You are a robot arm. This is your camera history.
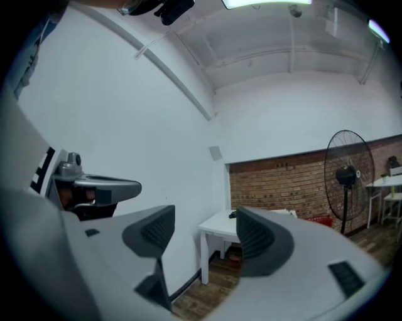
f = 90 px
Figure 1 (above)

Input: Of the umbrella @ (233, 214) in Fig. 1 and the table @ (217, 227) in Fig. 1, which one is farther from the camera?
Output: the umbrella
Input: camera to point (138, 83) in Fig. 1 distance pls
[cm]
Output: roughly 49.3 centimetres
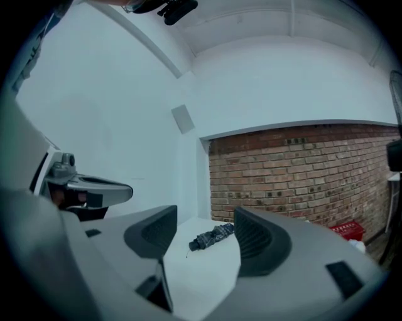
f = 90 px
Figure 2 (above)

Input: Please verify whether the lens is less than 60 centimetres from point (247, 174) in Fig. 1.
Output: nope
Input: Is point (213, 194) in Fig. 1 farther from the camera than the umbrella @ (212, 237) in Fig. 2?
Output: yep
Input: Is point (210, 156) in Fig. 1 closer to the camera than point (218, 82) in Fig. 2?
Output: nope
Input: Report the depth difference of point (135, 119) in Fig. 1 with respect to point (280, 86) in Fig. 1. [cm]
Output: roughly -69.4 centimetres
